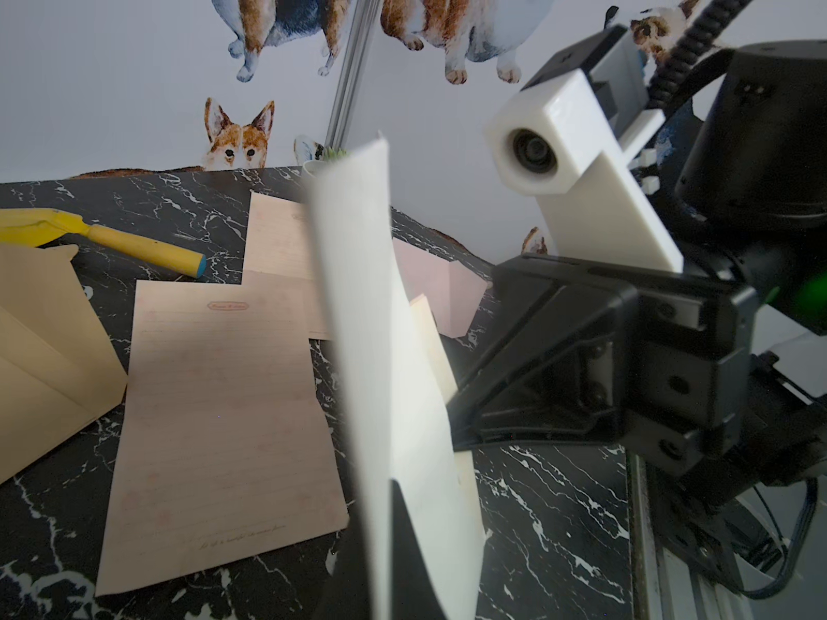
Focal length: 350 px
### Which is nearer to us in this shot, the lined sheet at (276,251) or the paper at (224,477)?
the paper

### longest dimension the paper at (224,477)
~0.200 m

